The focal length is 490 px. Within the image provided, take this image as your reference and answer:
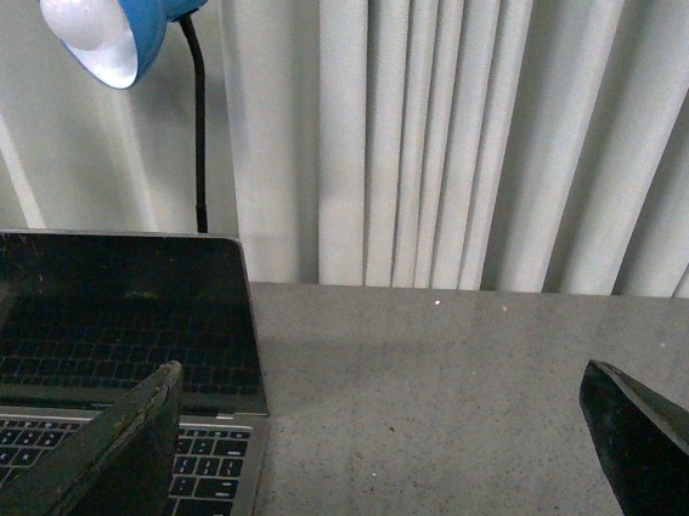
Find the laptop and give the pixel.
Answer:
(94, 335)

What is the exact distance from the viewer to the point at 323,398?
18.24 inches

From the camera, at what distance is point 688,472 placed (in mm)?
73

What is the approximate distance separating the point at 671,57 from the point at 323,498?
0.522 metres

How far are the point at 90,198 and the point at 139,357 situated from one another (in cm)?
33.7

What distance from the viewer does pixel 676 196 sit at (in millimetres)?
564

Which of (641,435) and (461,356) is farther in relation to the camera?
(461,356)

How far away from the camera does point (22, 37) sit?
501 mm

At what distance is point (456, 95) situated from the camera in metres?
0.501

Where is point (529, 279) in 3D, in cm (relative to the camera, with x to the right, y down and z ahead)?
(24.2, 2.9, 63.6)

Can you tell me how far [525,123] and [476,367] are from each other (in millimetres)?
277

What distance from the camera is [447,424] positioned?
17.31 inches

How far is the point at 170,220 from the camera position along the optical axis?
23.93 inches

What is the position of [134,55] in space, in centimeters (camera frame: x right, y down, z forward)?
(-16.4, -15.9, 37.6)

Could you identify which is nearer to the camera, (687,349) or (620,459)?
(620,459)

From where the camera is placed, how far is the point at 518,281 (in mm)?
640

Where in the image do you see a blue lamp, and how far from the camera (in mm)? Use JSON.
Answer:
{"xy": [129, 12], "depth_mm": 339}

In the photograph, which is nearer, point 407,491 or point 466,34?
point 407,491

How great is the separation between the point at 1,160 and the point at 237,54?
34.7 centimetres
